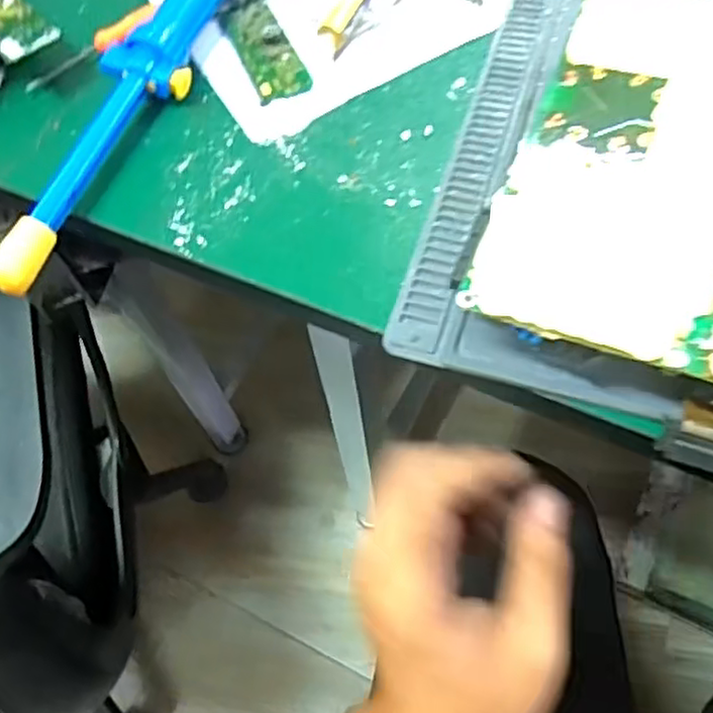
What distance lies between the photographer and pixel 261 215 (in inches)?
13.48

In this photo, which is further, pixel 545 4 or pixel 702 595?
pixel 702 595

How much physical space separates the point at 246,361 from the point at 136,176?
0.687 metres

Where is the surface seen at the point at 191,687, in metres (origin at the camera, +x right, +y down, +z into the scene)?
(-0.224, 0.449, 0.942)

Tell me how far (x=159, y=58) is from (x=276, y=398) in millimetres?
730

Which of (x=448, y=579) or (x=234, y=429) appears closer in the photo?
(x=448, y=579)

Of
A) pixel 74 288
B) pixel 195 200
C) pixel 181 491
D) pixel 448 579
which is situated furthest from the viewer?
pixel 181 491

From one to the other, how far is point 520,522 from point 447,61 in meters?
0.265

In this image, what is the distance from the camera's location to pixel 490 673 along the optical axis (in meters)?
0.245

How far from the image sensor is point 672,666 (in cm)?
90.1

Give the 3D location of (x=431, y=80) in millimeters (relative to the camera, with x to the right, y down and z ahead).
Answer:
(42, -153, 384)

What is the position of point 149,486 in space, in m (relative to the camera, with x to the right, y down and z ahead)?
(-0.305, 0.191, 1.020)

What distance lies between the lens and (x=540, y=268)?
268 millimetres

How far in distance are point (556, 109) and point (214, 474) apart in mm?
862

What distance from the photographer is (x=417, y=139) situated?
0.359 metres

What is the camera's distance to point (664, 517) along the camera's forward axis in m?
0.940

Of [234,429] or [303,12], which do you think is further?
[234,429]

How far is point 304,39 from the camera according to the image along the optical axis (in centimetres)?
40.2

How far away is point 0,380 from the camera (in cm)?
45.1

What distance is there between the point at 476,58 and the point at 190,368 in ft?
2.020

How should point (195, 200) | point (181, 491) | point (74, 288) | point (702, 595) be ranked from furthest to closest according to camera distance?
point (181, 491) > point (702, 595) > point (74, 288) > point (195, 200)

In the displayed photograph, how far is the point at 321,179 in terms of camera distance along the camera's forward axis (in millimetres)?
351

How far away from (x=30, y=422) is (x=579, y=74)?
14.67 inches
